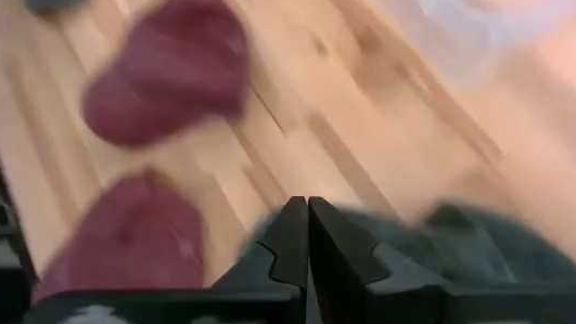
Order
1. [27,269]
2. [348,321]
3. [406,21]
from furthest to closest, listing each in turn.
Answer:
[27,269] → [406,21] → [348,321]

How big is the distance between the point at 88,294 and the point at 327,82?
0.341 metres

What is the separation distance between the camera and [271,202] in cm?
35.7

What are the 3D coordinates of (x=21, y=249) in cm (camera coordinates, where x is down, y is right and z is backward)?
(11.4, -34.7, -44.9)

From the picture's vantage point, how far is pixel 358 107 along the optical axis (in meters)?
0.343

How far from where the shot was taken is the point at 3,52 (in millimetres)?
528

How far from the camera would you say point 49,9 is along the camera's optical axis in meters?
0.510

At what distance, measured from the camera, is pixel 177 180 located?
39.5cm

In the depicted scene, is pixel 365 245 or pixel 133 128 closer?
pixel 365 245

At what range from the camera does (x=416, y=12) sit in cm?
33.9

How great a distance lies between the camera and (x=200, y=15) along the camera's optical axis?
0.383 metres

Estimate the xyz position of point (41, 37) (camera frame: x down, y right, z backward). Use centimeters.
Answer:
(-18.4, -36.4, -50.6)

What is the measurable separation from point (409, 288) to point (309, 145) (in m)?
0.298

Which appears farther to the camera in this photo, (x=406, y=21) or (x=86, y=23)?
(x=86, y=23)

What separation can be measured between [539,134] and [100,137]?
1.439ft

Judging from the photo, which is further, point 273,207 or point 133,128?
point 133,128

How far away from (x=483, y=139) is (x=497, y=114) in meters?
0.024

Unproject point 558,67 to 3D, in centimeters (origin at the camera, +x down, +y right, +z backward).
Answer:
(-7.8, 22.4, -29.5)

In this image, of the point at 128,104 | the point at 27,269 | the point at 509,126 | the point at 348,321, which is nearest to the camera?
the point at 348,321

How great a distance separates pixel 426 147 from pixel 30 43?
1.860ft

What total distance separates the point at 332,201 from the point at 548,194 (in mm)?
174

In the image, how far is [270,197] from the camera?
35.8 centimetres

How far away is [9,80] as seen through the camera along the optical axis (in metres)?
0.514
